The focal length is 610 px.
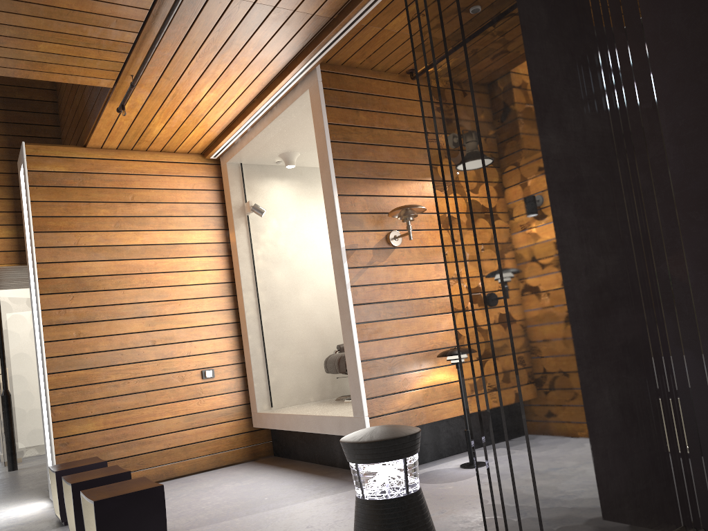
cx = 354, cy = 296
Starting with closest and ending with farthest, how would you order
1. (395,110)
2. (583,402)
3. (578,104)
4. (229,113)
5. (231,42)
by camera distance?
(583,402) → (578,104) → (231,42) → (395,110) → (229,113)

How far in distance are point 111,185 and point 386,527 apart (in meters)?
4.69

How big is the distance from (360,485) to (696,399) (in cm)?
123

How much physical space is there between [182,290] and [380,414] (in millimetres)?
2488

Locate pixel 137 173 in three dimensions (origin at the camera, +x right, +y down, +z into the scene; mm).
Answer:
(-2026, -1149, 5724)

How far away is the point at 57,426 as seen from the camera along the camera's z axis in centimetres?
507

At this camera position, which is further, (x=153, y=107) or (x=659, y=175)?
(x=153, y=107)

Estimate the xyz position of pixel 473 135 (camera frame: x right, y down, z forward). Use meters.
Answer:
(0.36, -0.49, 1.86)

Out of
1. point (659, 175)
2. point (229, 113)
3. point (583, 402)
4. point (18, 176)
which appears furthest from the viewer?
point (18, 176)

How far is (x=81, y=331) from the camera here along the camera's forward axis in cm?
527

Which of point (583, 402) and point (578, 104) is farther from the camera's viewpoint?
point (578, 104)

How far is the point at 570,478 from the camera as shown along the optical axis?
1.76 meters

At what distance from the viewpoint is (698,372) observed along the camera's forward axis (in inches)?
86.3

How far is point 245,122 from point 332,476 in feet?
9.98

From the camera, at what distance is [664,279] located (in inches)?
85.0

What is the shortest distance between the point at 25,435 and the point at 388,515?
8.25 metres

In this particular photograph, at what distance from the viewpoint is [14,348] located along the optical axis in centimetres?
860

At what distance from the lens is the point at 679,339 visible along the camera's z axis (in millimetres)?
2158

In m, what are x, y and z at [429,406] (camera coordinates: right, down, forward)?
(0.57, 0.83, 4.59)

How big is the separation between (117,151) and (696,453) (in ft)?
17.2

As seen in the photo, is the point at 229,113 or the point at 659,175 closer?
the point at 659,175

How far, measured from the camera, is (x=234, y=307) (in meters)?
6.05

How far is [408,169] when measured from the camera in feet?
15.8
